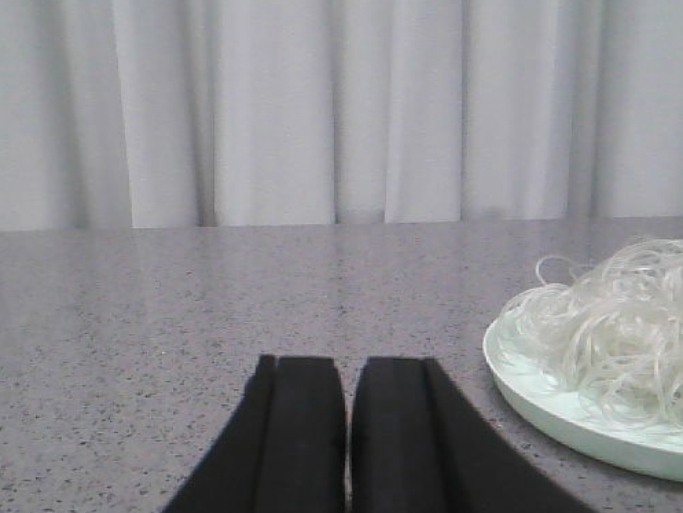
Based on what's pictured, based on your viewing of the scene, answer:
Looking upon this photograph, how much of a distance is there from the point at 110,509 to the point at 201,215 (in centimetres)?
51.4

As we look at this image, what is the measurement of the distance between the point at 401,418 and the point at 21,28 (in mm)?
715

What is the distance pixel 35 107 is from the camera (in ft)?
2.31

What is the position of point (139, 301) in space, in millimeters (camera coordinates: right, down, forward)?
(-153, 34, 513)

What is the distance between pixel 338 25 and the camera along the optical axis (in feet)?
2.26

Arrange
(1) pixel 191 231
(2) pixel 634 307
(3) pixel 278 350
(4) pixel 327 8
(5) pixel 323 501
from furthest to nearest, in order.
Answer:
1. (1) pixel 191 231
2. (4) pixel 327 8
3. (3) pixel 278 350
4. (2) pixel 634 307
5. (5) pixel 323 501

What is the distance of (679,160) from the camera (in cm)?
70.2

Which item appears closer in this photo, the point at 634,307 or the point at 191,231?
the point at 634,307

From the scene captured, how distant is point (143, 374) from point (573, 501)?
34.7cm

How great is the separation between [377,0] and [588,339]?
45.3cm

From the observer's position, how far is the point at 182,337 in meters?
0.44

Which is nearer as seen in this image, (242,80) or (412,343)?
(412,343)

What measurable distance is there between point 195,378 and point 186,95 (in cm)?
41.7

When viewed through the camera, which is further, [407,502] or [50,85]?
[50,85]

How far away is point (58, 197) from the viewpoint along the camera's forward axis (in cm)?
73.9

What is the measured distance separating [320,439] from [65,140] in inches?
28.25

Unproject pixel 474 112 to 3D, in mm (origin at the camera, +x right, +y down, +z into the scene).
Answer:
(141, -153, 712)

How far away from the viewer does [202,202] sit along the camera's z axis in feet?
2.49

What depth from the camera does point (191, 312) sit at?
48.4cm

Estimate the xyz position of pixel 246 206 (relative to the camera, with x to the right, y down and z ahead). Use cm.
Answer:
(-10.3, -5.4, 73.3)

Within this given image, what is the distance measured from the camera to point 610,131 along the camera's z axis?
0.72 meters

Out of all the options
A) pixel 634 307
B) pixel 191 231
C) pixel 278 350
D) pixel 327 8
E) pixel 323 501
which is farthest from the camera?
pixel 191 231

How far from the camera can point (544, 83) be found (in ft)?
2.21
